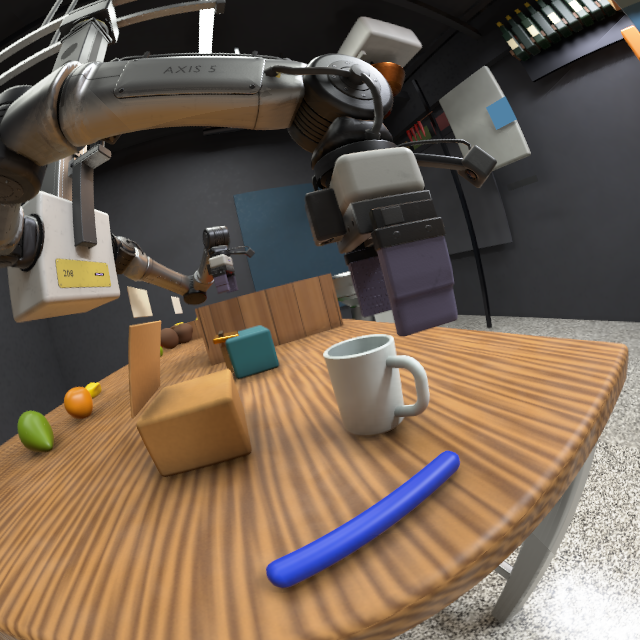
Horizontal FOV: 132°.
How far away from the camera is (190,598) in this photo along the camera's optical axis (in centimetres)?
9.1

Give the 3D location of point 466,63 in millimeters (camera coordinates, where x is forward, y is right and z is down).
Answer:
(2098, 1881, -3294)

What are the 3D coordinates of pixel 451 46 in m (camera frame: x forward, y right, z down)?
(2.103, 1.767, -3.675)

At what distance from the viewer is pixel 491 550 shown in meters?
0.096

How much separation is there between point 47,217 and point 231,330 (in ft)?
2.019

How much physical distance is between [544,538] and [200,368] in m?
0.957

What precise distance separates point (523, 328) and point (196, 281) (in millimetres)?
3276

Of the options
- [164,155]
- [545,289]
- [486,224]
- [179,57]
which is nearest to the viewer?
[179,57]

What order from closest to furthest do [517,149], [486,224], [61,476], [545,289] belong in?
[61,476], [517,149], [545,289], [486,224]

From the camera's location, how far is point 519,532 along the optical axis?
105mm

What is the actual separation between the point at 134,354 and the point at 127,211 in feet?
13.959

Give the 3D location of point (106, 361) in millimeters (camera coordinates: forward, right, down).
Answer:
(3154, -3091, 601)

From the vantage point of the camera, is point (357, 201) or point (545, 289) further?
point (545, 289)

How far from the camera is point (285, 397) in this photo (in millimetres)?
410

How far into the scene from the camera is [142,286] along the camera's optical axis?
3317 mm

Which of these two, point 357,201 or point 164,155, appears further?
point 164,155

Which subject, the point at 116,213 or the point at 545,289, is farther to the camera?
the point at 116,213

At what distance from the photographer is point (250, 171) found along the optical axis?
3.728 m

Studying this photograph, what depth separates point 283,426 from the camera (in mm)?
315

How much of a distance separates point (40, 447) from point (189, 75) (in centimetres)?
61.0

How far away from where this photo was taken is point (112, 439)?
347 millimetres

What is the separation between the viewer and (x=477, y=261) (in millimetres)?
2942

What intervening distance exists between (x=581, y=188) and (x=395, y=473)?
341.1 centimetres
